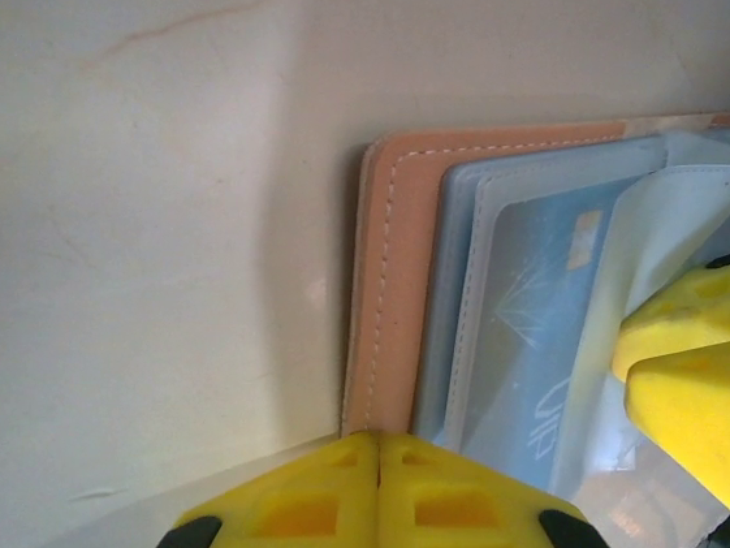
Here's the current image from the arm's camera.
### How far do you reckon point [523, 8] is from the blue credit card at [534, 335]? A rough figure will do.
about 6 cm

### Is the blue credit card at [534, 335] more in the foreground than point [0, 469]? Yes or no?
no

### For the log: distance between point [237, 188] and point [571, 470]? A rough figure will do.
about 13 cm

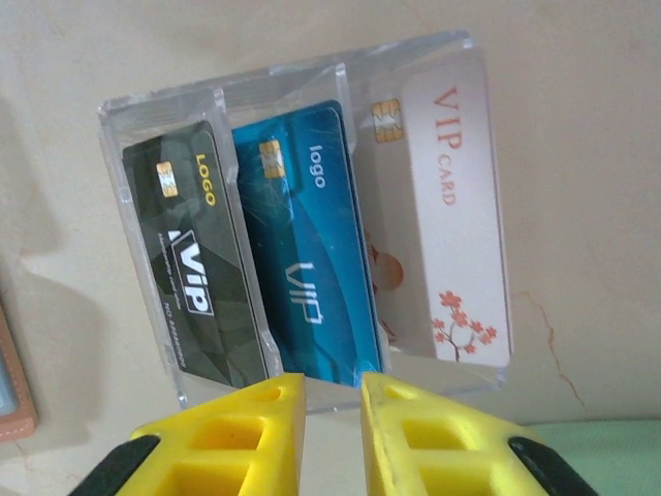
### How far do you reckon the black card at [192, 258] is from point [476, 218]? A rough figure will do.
about 9 cm

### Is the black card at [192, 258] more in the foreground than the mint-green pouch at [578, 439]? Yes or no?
yes

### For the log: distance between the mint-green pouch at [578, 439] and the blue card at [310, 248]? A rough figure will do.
about 17 cm

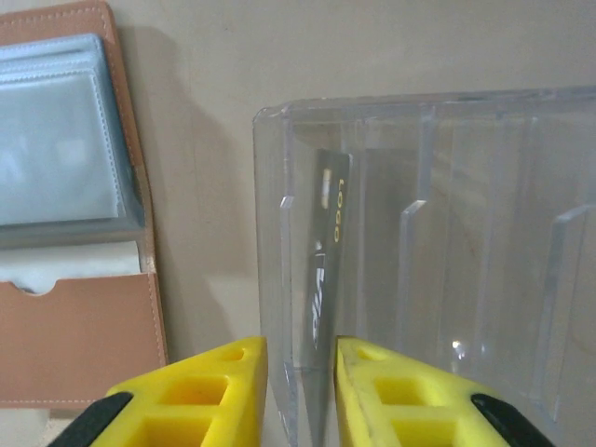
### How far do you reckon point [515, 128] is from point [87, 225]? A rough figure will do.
about 16 cm

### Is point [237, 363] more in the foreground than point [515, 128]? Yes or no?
yes

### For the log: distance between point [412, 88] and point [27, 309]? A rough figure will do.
about 17 cm

